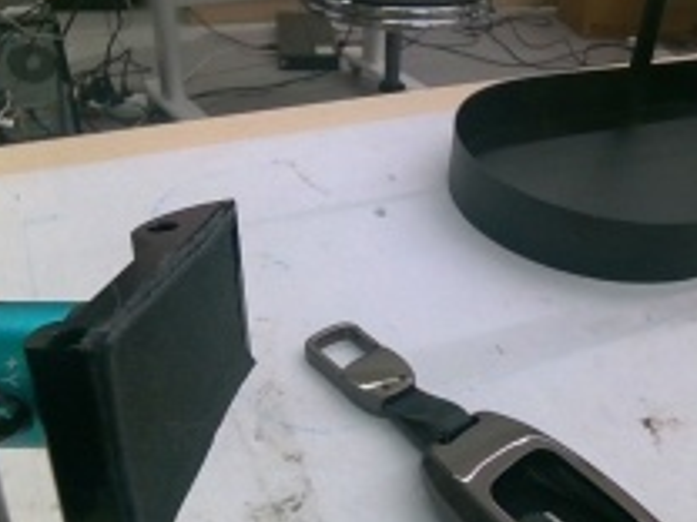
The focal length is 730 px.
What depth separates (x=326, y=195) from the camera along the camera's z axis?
35.2cm

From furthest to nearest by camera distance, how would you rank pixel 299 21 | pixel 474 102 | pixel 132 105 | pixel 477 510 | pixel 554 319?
pixel 299 21, pixel 132 105, pixel 474 102, pixel 554 319, pixel 477 510

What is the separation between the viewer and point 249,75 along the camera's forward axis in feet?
7.063

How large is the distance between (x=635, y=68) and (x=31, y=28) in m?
1.358

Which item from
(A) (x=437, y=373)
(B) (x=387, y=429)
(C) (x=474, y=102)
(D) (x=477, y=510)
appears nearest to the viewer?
(D) (x=477, y=510)

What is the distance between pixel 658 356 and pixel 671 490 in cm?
6.2

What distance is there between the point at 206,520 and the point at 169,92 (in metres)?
1.737

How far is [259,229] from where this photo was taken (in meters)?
0.328

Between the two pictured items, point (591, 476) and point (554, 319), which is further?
point (554, 319)

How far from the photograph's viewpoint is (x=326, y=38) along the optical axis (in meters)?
2.283

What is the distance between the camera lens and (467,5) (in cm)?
111.5

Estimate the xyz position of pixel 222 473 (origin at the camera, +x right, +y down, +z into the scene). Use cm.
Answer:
(-3.6, 6.2, 22.0)

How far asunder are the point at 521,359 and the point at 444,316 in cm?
3.6

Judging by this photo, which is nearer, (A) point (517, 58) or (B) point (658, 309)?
(B) point (658, 309)

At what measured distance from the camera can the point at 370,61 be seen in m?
2.145

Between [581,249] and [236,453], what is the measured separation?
15.9 cm

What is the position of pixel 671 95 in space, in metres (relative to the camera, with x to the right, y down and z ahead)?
(0.206, -0.106, 0.439)

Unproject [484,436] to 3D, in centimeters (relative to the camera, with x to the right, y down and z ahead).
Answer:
(3.9, 5.1, 20.7)

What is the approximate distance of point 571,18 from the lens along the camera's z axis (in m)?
2.686

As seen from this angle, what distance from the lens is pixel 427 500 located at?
0.690 feet

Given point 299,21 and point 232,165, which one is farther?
point 299,21

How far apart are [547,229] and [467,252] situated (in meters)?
0.038

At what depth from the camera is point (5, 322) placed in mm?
84
